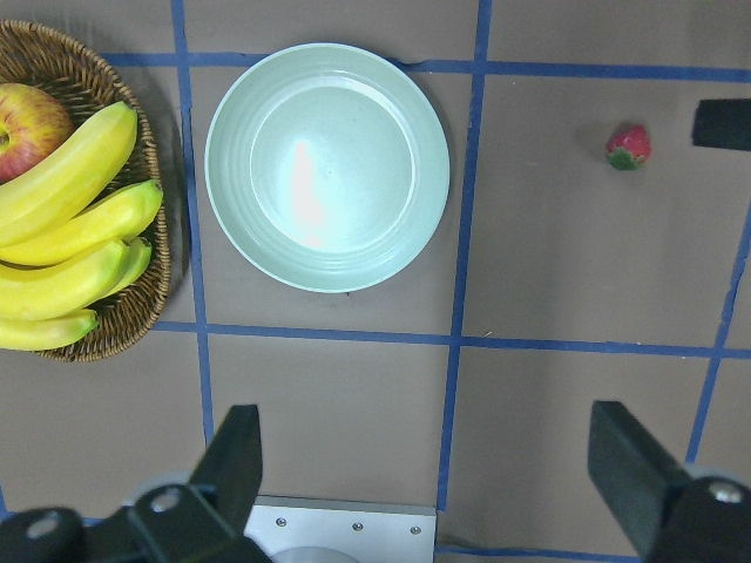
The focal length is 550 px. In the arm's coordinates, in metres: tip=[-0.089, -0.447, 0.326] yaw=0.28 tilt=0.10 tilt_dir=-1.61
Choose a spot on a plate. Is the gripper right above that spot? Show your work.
Plate: at (326, 163)
Spot straight below the gripper: (418, 215)
Offset right in the picture ≈ -0.076 m
Offset up in the picture ≈ 0.043 m
Picture right, in the arm's axes = (cos(yaw), sin(yaw)) = (cos(0.28), sin(0.28)) = (0.961, 0.276)
Picture up, in the arm's axes = (-sin(yaw), cos(yaw)) = (-0.276, 0.961)
Move = offset right × picture right + offset up × picture up = -0.076 × (0.961, 0.276) + 0.043 × (-0.276, 0.961) = (-0.085, 0.020) m
Goal = tip + move = (-0.089, -0.447) + (-0.085, 0.020) = (-0.174, -0.427) m
Length of the move = √((-0.085)² + 0.020²) = 0.087 m
Lined up (within 0.02 m)? 0.087 ≥ 0.02, so no
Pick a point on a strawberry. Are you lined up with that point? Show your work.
Strawberry: at (627, 149)
Spot straight below the gripper: (418, 215)
Offset right in the picture ≈ 0.159 m
Offset up in the picture ≈ 0.051 m
Picture right, in the arm's axes = (cos(yaw), sin(yaw)) = (cos(0.28), sin(0.28)) = (0.961, 0.276)
Picture up, in the arm's axes = (-sin(yaw), cos(yaw)) = (-0.276, 0.961)
Move = offset right × picture right + offset up × picture up = 0.159 × (0.961, 0.276) + 0.051 × (-0.276, 0.961) = (0.139, 0.093) m
Goal = tip + move = (-0.089, -0.447) + (0.139, 0.093) = (0.050, -0.354) m
Length of the move = √(0.139² + 0.093²) = 0.167 m
Lined up (within 0.02 m)? 0.167 ≥ 0.02, so no
